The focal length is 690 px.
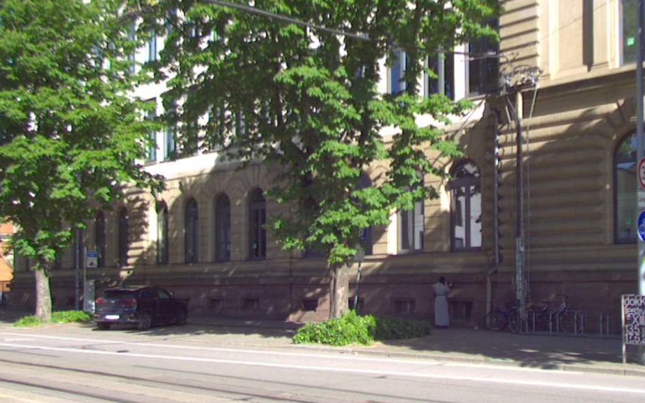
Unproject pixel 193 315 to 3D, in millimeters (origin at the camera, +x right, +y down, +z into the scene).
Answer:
(-5616, 4884, 30618)

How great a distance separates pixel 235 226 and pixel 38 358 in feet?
46.6

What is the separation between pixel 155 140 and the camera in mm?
33918

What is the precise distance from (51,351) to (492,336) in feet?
38.4

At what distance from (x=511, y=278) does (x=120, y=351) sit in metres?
11.0

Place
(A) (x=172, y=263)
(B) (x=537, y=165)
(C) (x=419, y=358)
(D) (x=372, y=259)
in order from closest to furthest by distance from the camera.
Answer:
(C) (x=419, y=358), (B) (x=537, y=165), (D) (x=372, y=259), (A) (x=172, y=263)

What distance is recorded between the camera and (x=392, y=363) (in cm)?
1406

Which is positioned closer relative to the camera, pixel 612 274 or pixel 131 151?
pixel 612 274

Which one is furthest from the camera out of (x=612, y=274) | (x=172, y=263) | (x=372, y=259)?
(x=172, y=263)

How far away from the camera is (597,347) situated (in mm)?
15679

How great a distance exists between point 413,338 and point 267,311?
10045 mm

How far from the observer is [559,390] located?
9.84 m

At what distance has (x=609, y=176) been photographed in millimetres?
18639

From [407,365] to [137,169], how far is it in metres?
18.4

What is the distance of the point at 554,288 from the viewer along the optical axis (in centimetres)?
1915

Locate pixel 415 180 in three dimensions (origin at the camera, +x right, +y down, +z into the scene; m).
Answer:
(2.44, -0.52, 18.06)

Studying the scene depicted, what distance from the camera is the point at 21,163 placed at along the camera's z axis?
87.8ft

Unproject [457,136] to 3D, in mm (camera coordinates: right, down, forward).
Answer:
(4342, -2006, 22232)

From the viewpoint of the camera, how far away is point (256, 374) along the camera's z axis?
12.2 m

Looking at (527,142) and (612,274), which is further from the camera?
(527,142)

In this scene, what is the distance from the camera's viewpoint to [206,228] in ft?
101

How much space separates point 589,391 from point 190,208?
25447 millimetres

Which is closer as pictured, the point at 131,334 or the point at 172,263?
the point at 131,334
